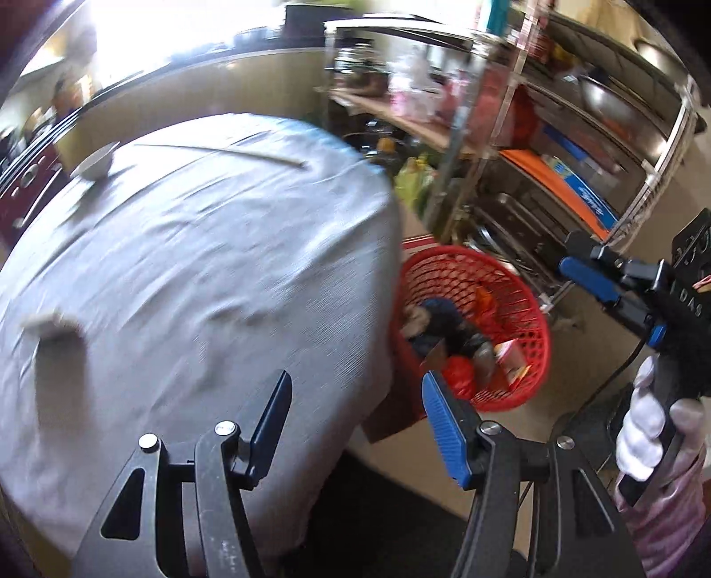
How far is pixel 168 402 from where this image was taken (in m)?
0.17

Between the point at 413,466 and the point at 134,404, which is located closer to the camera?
the point at 134,404

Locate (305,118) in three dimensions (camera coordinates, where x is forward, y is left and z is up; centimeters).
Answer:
(132.5, 29.2, 110.3)

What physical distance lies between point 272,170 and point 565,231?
2.893 feet

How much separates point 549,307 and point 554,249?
174mm

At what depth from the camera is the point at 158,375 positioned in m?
0.18

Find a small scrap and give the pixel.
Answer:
(42, 320)

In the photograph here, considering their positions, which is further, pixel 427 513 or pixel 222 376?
pixel 427 513

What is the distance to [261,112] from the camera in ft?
3.89

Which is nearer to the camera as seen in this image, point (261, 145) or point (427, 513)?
point (427, 513)

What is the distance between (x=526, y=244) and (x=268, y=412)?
0.69 metres

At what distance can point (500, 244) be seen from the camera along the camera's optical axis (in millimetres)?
554

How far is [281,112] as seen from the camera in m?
1.24

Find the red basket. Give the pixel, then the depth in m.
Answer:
(540, 338), 0.320 m

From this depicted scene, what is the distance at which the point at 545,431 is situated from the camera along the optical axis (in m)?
0.72

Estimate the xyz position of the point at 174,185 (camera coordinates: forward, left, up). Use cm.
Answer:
(32.4, 27.9, 18.5)

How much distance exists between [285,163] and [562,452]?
440mm

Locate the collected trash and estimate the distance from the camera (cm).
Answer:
[453, 343], 34.4 cm

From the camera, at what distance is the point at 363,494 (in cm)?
22.7

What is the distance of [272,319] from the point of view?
0.727 ft

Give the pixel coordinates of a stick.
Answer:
[227, 150]
